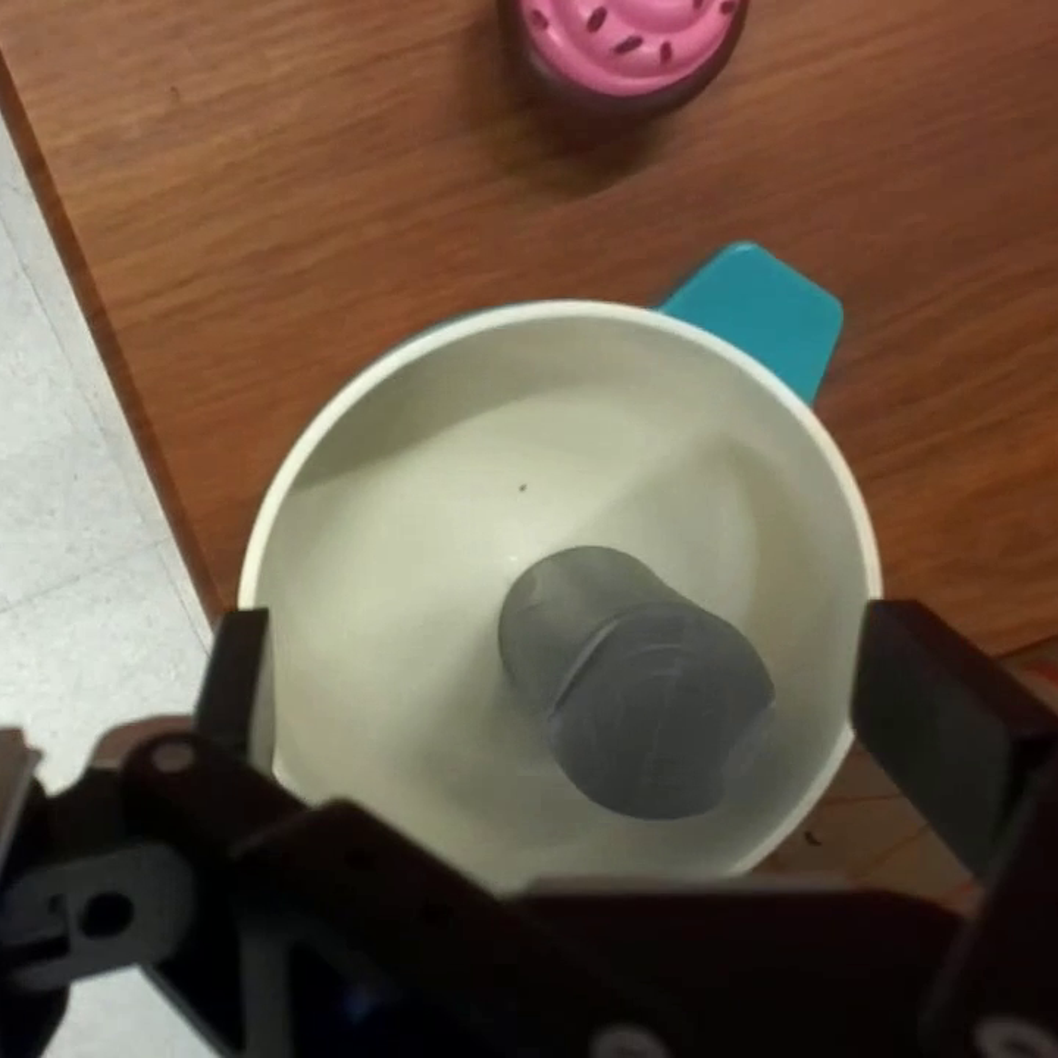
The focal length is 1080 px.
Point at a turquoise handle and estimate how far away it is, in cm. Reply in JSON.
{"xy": [758, 316], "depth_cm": 20.0}
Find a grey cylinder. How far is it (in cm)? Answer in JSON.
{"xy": [634, 685], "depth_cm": 20.0}
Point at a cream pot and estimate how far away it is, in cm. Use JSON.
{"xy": [376, 587], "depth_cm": 25.6}
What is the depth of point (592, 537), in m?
0.259
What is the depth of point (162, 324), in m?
0.254
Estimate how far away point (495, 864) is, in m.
0.237
